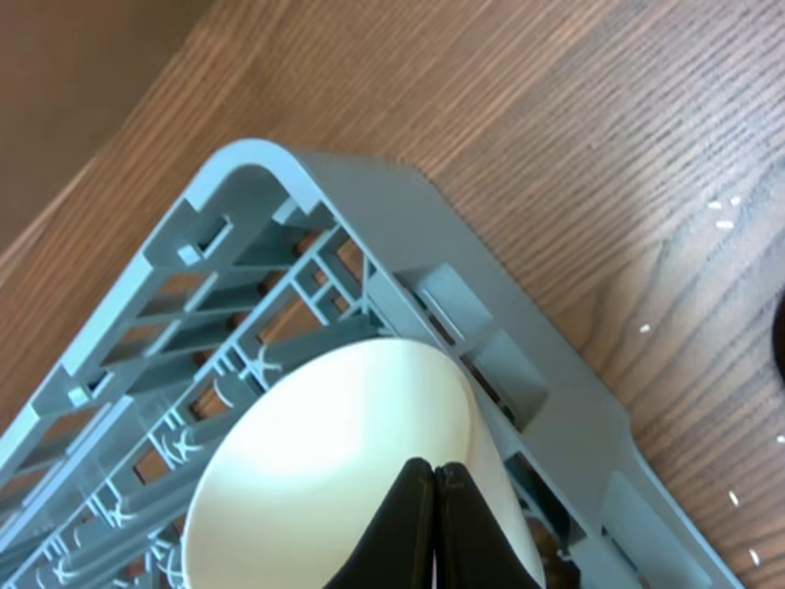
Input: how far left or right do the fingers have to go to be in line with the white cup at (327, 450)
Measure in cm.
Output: 3.2 cm left
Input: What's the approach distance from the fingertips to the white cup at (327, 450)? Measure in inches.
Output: approx. 2.0 in
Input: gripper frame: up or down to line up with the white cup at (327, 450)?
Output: down
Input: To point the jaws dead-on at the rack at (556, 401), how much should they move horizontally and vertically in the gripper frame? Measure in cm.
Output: 4.3 cm right and 4.3 cm down
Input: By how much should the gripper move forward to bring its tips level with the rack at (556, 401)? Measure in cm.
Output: approx. 8.1 cm
